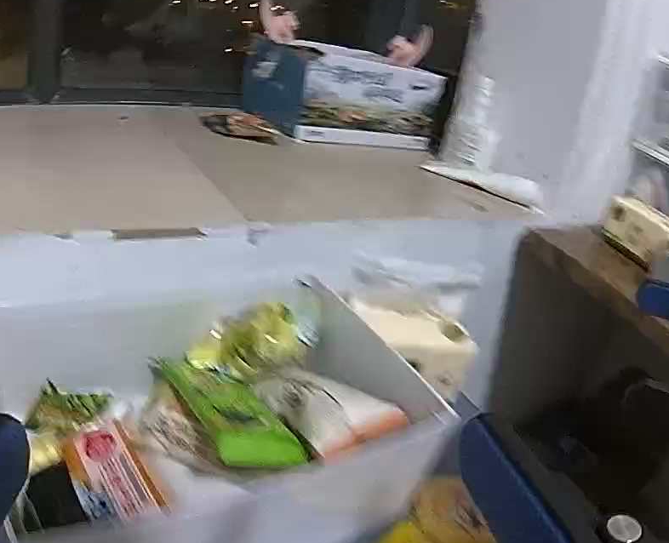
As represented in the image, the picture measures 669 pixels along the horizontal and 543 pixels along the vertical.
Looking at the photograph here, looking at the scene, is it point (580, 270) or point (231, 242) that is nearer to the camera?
point (231, 242)

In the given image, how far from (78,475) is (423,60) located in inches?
39.20

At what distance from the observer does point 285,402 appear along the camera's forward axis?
37.7cm

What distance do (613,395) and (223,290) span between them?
1217 mm

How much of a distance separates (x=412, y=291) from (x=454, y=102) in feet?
2.02

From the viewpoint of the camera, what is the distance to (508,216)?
0.75 meters

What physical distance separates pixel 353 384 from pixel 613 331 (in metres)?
1.09

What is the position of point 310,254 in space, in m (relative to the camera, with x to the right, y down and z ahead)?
(-0.026, -0.018, 0.566)

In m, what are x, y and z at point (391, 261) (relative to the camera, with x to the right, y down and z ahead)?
(0.052, -0.009, 0.474)

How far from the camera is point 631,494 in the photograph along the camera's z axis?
1111mm

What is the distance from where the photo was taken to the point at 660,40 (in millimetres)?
732

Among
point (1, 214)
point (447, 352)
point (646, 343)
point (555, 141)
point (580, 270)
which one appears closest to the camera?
point (1, 214)

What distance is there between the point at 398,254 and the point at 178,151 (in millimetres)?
319

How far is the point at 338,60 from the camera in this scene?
2.608 feet

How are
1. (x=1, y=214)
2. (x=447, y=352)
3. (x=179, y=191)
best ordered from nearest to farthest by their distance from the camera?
(x=1, y=214)
(x=447, y=352)
(x=179, y=191)

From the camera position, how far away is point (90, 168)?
54.9cm

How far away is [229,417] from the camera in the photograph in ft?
1.11

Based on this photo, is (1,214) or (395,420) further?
(1,214)

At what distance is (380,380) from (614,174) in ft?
2.28

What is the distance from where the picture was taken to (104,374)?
1.279 feet

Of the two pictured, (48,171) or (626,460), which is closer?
(48,171)

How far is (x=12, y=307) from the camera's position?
320 millimetres

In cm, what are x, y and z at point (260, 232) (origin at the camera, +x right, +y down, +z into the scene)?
(-7.3, -3.9, 51.9)
